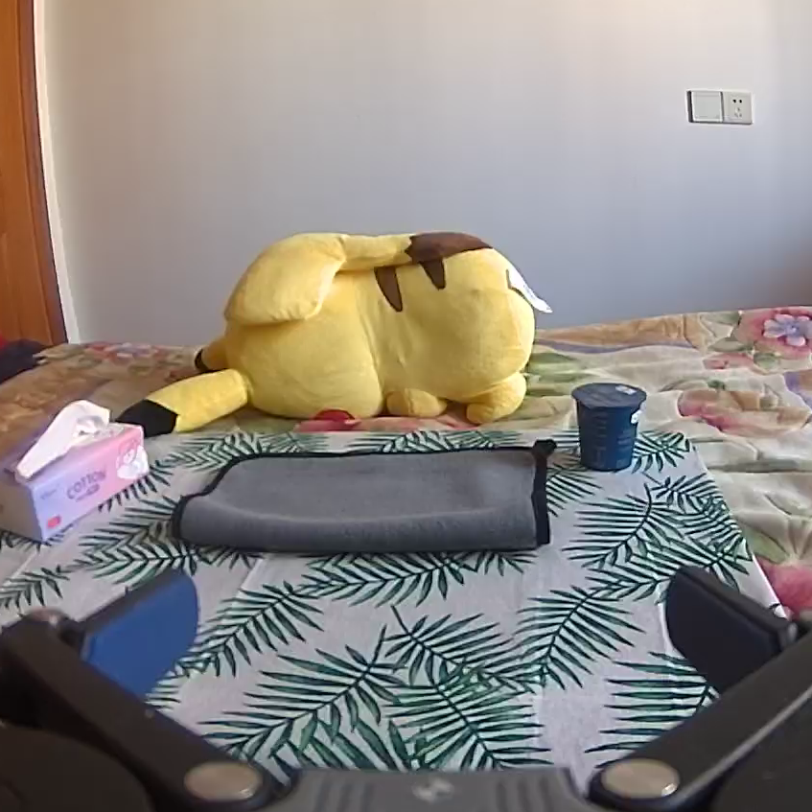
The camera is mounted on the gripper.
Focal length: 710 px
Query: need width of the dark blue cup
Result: 2.1 inches.
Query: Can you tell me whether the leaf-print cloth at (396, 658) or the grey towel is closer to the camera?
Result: The leaf-print cloth.
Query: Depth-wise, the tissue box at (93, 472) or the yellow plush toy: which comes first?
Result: The tissue box.
